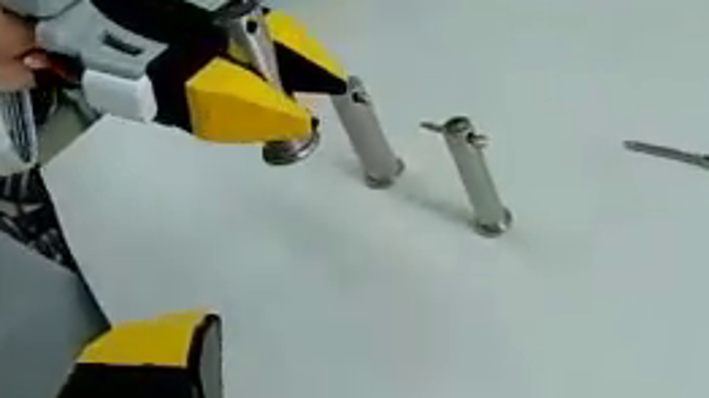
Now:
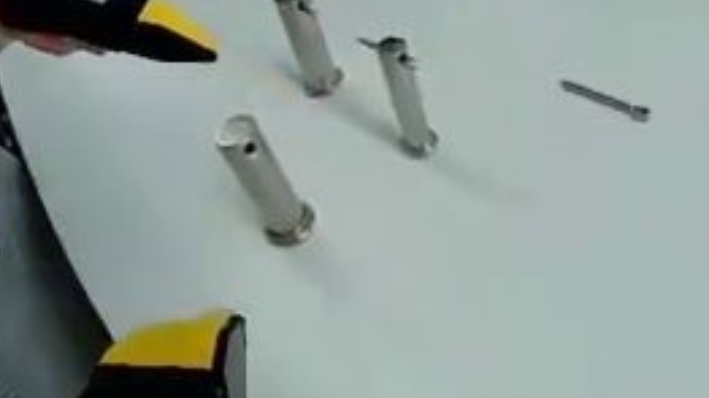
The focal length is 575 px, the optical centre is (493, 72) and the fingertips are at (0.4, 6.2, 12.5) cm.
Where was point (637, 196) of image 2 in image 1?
out of view
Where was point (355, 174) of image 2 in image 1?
[430, 258]
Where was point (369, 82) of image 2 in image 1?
[436, 166]
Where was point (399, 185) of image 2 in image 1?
[476, 264]
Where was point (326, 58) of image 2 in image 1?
[385, 148]
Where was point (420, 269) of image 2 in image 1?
[508, 343]
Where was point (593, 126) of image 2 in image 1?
[663, 182]
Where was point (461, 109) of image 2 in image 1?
[530, 182]
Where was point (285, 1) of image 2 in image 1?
[340, 94]
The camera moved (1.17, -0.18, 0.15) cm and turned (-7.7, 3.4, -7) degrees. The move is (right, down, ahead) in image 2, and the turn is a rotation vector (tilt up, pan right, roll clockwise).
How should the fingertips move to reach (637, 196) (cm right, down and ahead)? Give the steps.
Match in image 1: out of view, so can't triangulate
Depth by eye: about 24.3 cm
Right of the camera: about 6.3 cm
Down from the camera: about 5.5 cm
Offset = (right, down, depth) - fingertips = (6.3, 5.5, 24.3) - (0.4, 6.2, 12.5) = (5.9, -0.7, 11.8) cm
Between the fingers? no
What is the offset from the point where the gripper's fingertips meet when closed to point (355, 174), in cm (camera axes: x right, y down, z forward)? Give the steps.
Match in image 1: (430, 258)
Lens distortion: small
Corrected for the turn = (430, 258) rotated by (7.7, -3.4, 7) degrees = (381, 166)
Disparity in x = 381 - 355 = 26 px
Pixels from centre = 381 - 493 = -112 px
Depth = (focal length * move right - pixels from centre * move ahead) / disparity = (575 * 1.17 - (-112) * 0.15) / 26 = (672.75 - (-16.8)) / 26 = 689.55 / 26 = 26.5 cm
Right of the camera: about -6.6 cm
Down from the camera: about 4.9 cm
Offset = (right, down, depth) - fingertips = (-6.6, 4.9, 26.5) - (0.4, 6.2, 12.5) = (-7.0, -1.3, 14.0) cm
Between the fingers? no
